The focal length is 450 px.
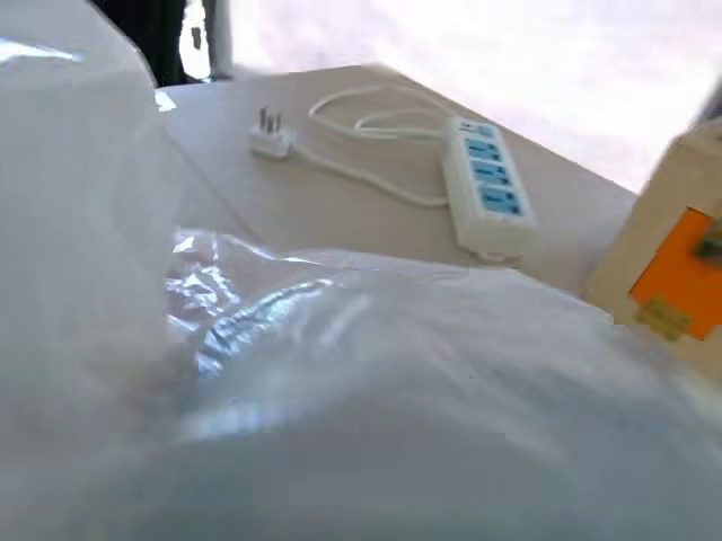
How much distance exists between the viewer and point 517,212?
37.6cm

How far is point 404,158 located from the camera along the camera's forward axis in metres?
0.510

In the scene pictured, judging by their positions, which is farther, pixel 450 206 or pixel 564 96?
pixel 564 96

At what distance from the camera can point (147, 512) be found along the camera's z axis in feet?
0.520

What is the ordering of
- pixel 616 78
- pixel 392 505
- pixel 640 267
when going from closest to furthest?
1. pixel 392 505
2. pixel 640 267
3. pixel 616 78

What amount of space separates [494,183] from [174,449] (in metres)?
0.343

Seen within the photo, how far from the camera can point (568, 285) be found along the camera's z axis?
1.192 feet

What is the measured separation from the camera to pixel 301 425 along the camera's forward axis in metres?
0.187

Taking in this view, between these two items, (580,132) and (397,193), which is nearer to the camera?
(397,193)

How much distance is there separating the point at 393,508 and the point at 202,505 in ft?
0.232

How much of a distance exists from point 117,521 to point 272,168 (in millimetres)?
367

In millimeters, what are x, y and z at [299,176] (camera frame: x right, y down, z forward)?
(-57, -97, 460)

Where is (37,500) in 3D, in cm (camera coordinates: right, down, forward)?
(-10.9, 7.9, 15.1)

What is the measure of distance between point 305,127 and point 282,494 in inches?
18.36

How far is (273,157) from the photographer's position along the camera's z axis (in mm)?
474

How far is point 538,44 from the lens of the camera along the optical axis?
2.241ft

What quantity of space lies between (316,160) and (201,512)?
0.384 m

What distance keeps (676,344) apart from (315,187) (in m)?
0.324

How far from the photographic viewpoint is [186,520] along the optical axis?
0.158 metres

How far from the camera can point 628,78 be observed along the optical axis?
1.989ft

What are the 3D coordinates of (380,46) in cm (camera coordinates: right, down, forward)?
(5.4, -46.6, 92.4)

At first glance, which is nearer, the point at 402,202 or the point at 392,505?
the point at 392,505

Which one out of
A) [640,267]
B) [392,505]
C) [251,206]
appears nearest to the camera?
[392,505]
